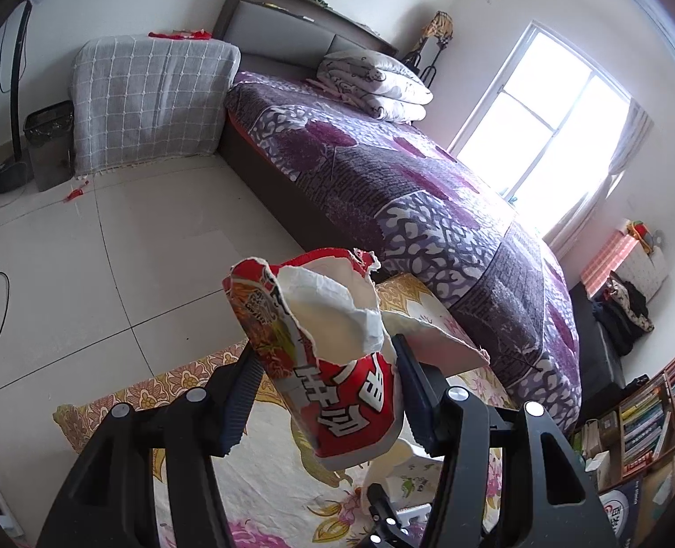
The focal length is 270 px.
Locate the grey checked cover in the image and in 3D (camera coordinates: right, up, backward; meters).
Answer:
(151, 109), at (-0.679, 0.610, -0.697)

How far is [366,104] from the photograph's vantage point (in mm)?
1346

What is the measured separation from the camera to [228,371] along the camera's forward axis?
0.086m

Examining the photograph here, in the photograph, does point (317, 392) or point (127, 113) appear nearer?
point (317, 392)

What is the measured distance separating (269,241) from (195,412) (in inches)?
33.60

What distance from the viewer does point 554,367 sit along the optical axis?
50.4 cm

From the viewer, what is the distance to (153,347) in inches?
19.58

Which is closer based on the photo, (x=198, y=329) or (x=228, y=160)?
(x=198, y=329)

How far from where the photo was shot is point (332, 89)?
1426 millimetres

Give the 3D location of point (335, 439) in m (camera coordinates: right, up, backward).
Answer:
(0.000, -0.062, -0.089)

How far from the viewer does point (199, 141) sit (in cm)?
96.9

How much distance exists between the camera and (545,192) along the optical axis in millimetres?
1888

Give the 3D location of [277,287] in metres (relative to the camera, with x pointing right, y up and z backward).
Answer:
(-0.019, -0.004, -0.085)

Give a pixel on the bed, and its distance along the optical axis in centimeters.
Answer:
(400, 176), 77.7 centimeters

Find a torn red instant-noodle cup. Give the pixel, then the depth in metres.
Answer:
[333, 362], 0.086 metres

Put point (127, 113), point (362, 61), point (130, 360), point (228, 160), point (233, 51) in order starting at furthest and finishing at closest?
point (362, 61)
point (228, 160)
point (233, 51)
point (127, 113)
point (130, 360)

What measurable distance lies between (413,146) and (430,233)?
91.1cm

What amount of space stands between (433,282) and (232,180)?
858mm

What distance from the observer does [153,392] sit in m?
0.243

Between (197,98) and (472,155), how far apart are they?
240.2 cm

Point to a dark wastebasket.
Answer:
(49, 147)
